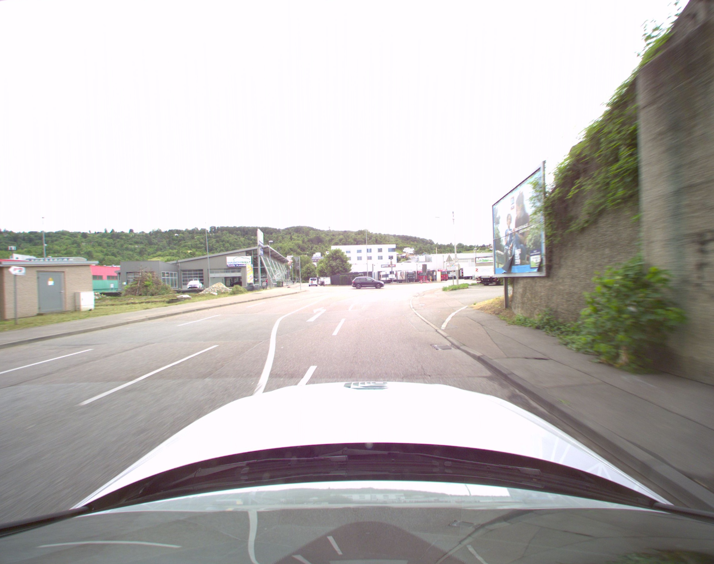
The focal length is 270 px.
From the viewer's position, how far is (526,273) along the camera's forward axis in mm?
7551

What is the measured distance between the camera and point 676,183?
10.9 ft

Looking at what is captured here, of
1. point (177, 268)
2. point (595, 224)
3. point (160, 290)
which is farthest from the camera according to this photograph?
point (177, 268)

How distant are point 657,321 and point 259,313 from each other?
42.5ft

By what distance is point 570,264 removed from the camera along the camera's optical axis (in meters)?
5.92

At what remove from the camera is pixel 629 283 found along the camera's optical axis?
12.9ft

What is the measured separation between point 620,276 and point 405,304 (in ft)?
39.5

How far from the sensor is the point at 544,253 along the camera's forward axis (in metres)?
6.57

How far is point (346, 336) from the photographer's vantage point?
708 cm

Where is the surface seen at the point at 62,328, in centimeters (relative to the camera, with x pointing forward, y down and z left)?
(923, 163, 1035)

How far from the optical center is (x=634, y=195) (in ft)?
12.6

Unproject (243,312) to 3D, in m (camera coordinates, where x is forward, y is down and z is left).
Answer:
(13.40, 1.61, 5.93)

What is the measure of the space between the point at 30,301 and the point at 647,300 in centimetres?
2345

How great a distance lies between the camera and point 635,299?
3.78 meters

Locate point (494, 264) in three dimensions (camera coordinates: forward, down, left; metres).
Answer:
(10.25, -0.61, -5.09)

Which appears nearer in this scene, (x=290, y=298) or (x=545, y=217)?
(x=545, y=217)

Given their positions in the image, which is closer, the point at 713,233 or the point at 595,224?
the point at 713,233

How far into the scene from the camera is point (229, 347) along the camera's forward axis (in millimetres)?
6071

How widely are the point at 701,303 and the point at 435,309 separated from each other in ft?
31.8

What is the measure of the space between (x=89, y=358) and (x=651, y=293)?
9927 mm

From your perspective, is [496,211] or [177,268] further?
[177,268]

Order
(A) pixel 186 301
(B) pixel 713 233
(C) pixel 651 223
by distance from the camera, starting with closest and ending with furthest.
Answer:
(B) pixel 713 233 → (C) pixel 651 223 → (A) pixel 186 301

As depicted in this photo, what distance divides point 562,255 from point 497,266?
12.6 ft
